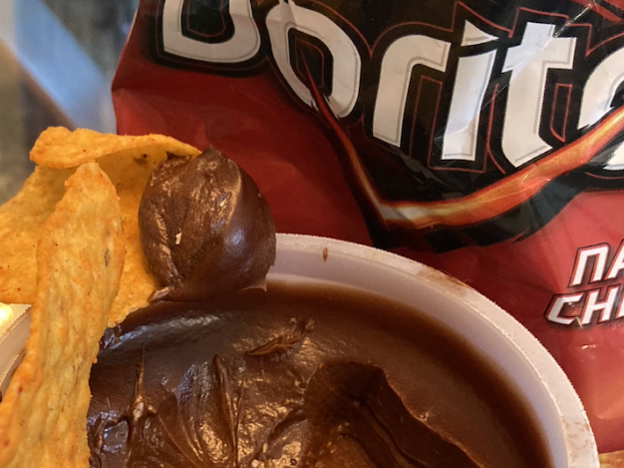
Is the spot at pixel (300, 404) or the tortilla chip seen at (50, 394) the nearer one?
The tortilla chip seen at (50, 394) is nearer the lens.
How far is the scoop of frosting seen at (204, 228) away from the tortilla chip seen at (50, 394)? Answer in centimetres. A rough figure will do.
4 cm
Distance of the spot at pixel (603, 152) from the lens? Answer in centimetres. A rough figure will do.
Approximately 18 cm.
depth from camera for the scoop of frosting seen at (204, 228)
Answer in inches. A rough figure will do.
Depth: 7 in.
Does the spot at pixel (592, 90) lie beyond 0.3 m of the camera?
no
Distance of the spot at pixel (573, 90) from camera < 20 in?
yes
